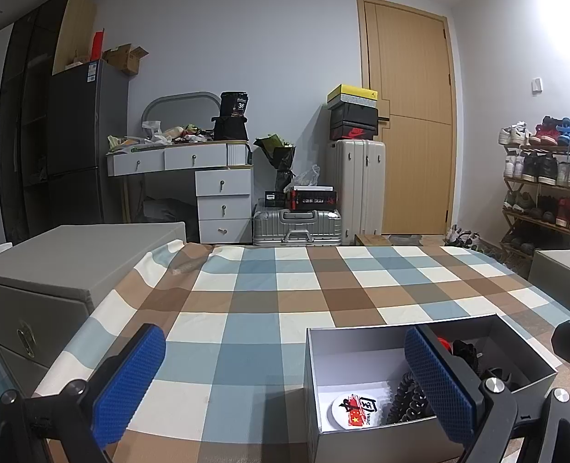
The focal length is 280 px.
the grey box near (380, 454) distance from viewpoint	0.11 m.
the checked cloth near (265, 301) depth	0.37 m.
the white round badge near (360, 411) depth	0.18 m.
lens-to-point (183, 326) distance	0.30 m.
